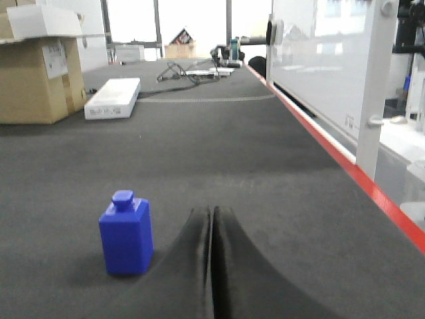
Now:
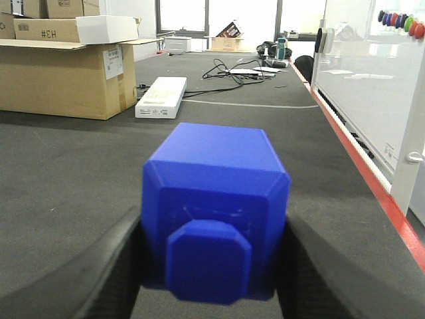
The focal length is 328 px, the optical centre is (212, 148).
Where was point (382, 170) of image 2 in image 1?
[345, 143]
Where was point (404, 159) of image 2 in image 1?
[366, 124]
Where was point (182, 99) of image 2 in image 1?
[137, 99]
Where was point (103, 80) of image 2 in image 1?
[45, 79]
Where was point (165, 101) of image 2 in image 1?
[117, 99]
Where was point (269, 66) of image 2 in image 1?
[224, 67]
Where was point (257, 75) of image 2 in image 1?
[213, 75]
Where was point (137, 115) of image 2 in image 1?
[87, 117]
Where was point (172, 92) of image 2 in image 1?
[125, 91]
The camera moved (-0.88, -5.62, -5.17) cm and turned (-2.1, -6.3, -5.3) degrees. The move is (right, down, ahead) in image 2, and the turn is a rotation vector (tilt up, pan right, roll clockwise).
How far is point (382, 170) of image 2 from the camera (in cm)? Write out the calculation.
Same point in image 1: (345, 143)
Lens distortion: small
With the camera's turn undone = (345, 143) rotated by (2.1, 6.3, 5.3) degrees = (390, 145)
Shift in y = 145 - 170 = -25 px
Pixels from centre = 145 - 148 = -3 px
Depth = (focal length · move down - pixels from centre · move ahead) / shift = (328 · (-5.62) - (-3) · (-5.17)) / (-25) = (-1843.36 - 15.51) / (-25) = -1858.87 / (-25) = 74.4 cm
